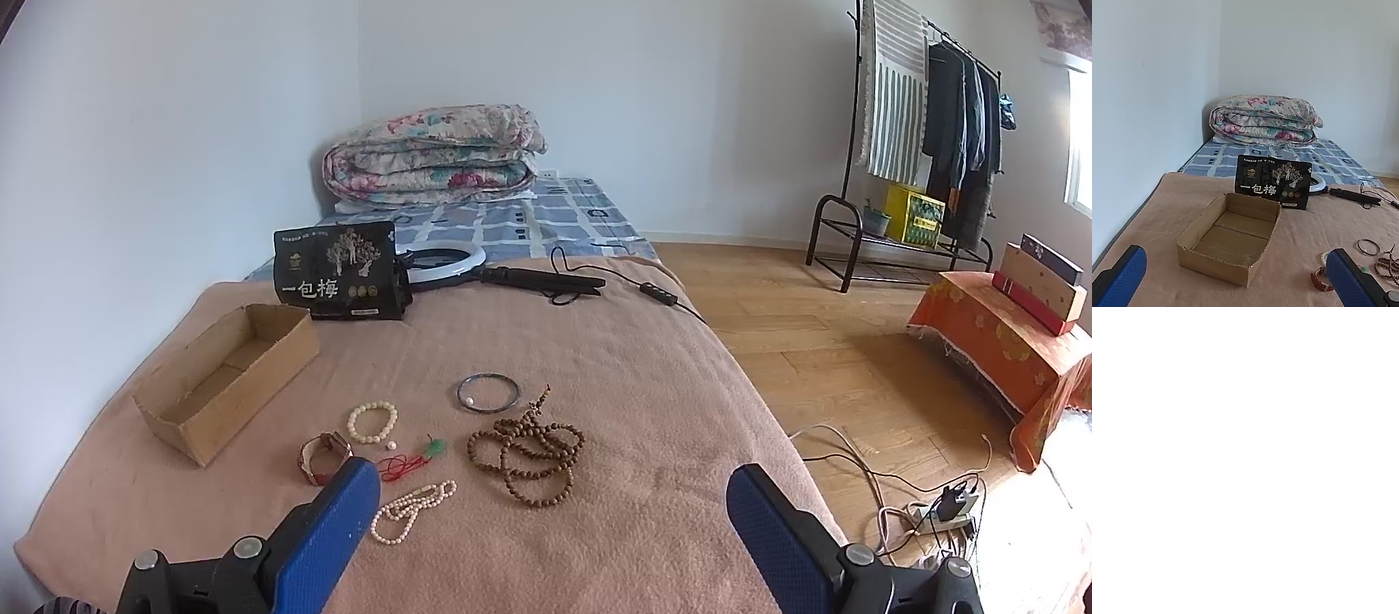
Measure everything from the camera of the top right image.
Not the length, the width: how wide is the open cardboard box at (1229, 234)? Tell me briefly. 18.1cm
